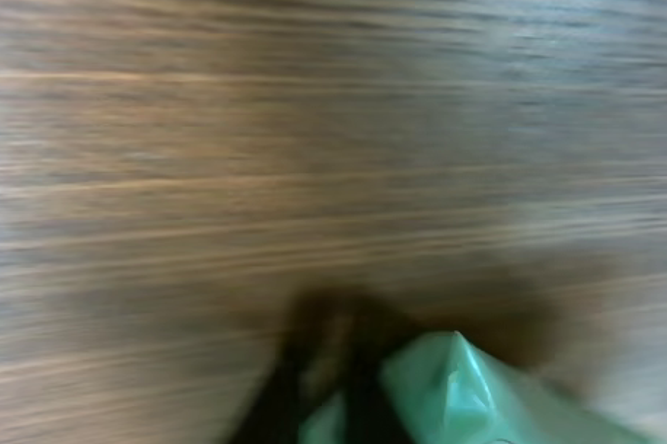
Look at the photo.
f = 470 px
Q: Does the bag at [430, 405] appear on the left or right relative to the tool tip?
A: right
